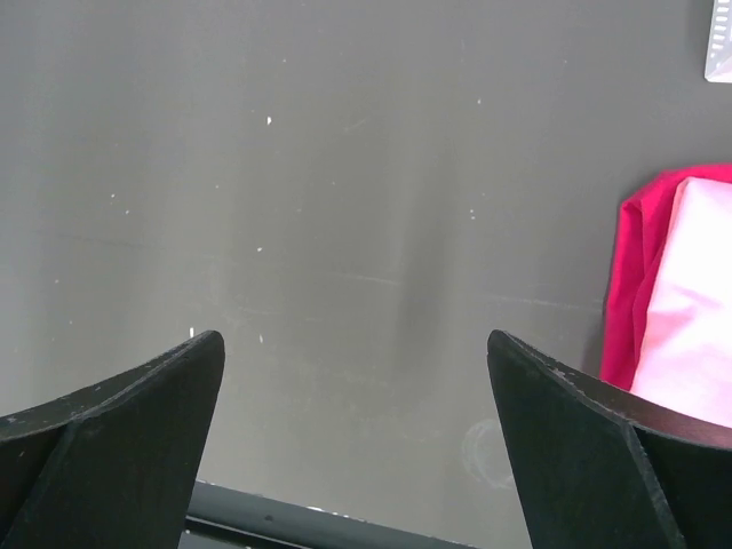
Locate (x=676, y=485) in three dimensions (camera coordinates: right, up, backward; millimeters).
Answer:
(43, -29, -61)

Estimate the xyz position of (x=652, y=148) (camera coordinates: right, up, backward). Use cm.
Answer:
(20.2, 9.2, -31.3)

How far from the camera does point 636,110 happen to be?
31.7cm

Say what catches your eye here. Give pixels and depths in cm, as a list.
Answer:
- magenta shirt (629, 287): 30.0 cm
- pink shirt (697, 321): 25.4 cm

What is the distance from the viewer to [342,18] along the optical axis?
0.364 meters

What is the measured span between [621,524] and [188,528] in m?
0.383

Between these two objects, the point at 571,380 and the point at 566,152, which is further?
the point at 566,152

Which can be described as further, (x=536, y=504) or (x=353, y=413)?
(x=353, y=413)

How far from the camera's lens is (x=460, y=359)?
1.082ft

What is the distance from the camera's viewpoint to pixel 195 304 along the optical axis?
1.223 ft

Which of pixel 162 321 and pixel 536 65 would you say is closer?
pixel 536 65

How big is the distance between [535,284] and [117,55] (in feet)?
1.355

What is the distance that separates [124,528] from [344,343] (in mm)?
263

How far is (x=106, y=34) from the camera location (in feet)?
1.331

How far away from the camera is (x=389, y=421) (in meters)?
0.337

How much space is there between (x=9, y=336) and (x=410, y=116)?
40.7 cm

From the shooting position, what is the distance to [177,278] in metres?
0.377

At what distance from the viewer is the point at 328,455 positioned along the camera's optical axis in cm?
34.4
